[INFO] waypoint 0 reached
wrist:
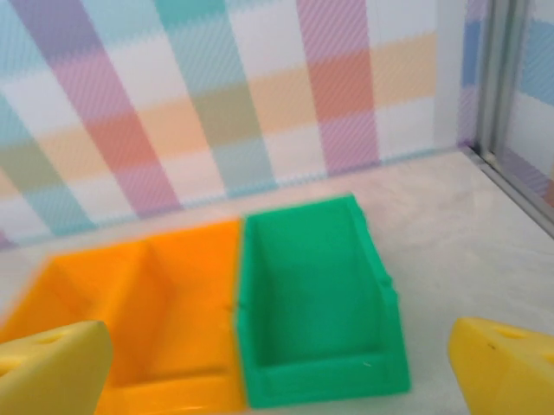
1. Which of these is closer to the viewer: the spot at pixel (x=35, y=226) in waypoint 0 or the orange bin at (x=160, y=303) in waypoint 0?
The orange bin at (x=160, y=303) in waypoint 0.
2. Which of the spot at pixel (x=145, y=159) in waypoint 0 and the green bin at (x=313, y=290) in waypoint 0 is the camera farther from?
The spot at pixel (x=145, y=159) in waypoint 0.
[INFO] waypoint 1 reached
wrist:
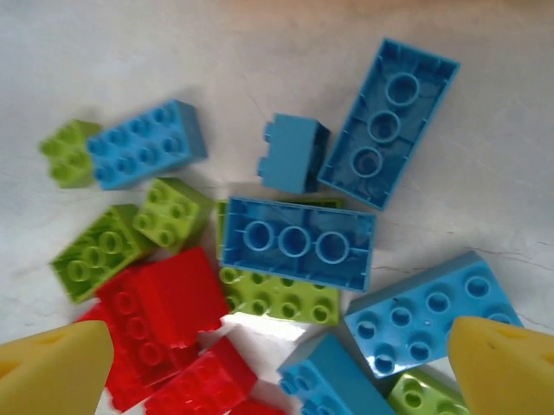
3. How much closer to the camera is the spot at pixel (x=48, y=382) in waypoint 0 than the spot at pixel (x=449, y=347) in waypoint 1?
2.3 cm.
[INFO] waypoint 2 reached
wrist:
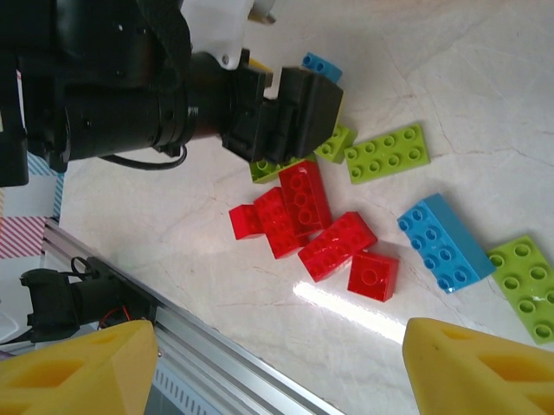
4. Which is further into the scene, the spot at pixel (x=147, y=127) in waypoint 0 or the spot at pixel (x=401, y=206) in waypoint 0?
The spot at pixel (x=147, y=127) in waypoint 0.
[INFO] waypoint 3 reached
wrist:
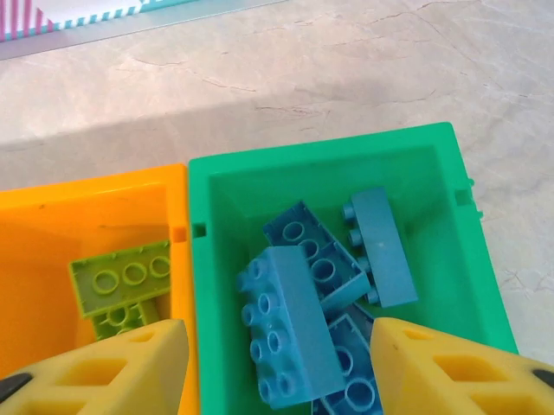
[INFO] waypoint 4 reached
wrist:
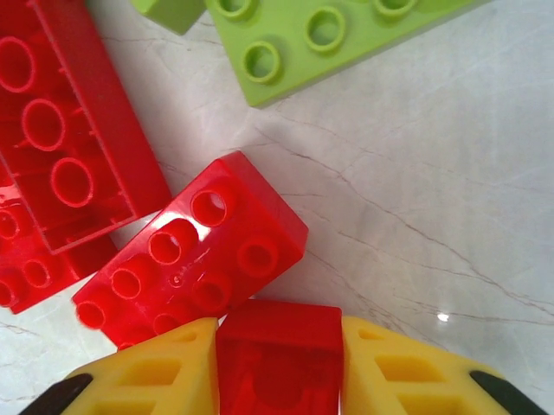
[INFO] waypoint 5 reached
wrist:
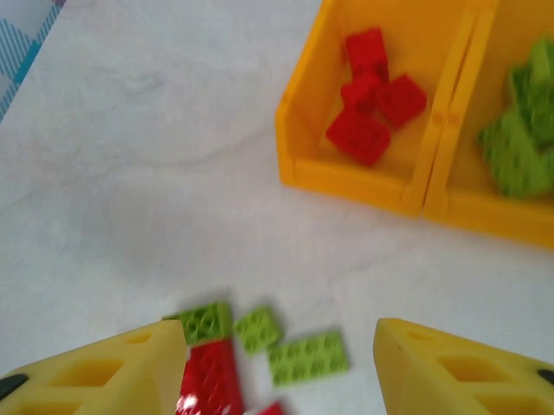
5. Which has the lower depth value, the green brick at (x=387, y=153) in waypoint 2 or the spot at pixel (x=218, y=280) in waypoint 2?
The green brick at (x=387, y=153) in waypoint 2.
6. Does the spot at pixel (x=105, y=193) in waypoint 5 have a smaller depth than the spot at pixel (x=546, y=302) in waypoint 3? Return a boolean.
False
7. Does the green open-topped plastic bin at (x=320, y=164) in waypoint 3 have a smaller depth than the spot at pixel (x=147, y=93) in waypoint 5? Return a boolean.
True
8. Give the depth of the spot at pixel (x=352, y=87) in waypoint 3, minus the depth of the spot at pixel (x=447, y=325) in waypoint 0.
-5.3 cm.
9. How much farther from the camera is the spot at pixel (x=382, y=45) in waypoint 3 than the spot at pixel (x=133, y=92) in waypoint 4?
14.9 cm.
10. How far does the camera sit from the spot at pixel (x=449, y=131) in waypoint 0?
Approx. 54.0 cm.
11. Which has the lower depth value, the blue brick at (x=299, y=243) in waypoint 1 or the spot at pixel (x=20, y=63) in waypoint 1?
The blue brick at (x=299, y=243) in waypoint 1.
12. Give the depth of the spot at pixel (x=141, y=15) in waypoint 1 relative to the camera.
Approx. 19.9 cm.
